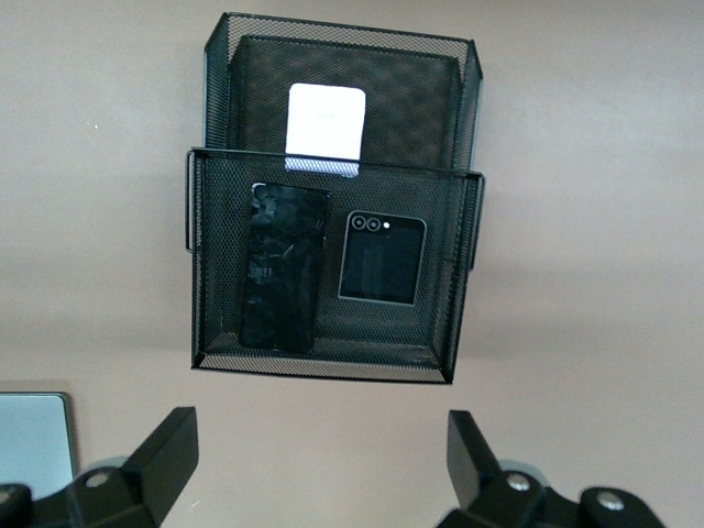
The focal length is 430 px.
what depth is the long black phone at
Answer in inches. (Use 'skip' if it's out of view.) 15.4 in
